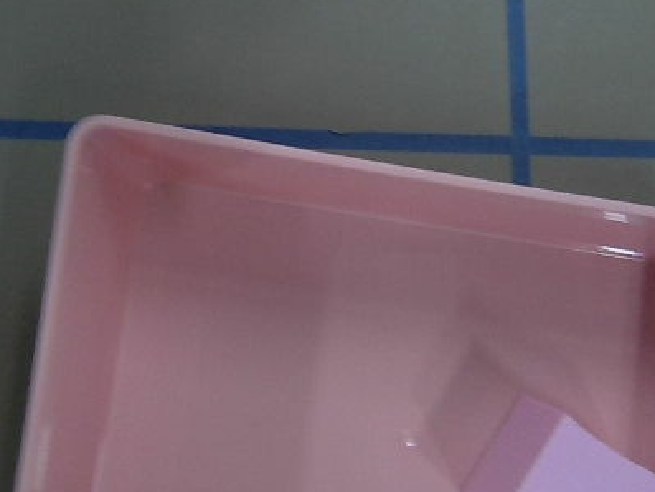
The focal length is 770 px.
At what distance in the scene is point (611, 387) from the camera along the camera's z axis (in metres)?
0.412

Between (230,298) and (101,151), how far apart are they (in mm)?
115

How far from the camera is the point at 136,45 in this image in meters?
0.420

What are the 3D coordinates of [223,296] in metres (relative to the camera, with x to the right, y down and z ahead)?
(-0.055, 0.027, 0.409)

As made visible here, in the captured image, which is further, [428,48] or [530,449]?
[428,48]

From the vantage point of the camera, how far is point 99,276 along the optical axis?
1.187ft

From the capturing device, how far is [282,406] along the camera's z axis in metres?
0.408

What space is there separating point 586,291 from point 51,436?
0.277 metres

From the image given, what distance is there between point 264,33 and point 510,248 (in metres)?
0.179

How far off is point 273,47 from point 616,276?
8.87 inches

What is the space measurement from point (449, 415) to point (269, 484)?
0.102 meters

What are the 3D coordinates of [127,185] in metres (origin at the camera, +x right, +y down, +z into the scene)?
(-0.100, -0.030, 0.382)

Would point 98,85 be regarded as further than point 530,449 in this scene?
Yes

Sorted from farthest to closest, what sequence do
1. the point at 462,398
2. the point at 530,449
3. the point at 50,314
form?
the point at 462,398 > the point at 530,449 > the point at 50,314

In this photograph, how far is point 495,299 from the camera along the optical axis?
0.413 m

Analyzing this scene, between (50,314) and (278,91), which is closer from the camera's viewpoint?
(50,314)

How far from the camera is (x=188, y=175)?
14.98 inches

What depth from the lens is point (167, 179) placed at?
0.399 meters

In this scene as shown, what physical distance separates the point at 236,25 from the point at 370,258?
0.488 ft

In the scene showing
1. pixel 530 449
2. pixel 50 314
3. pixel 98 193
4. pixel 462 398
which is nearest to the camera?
pixel 50 314

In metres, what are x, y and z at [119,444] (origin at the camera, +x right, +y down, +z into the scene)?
(-0.108, 0.103, 0.402)

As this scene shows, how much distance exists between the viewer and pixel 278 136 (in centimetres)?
41.9

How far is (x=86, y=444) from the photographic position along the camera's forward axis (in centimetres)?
38.1
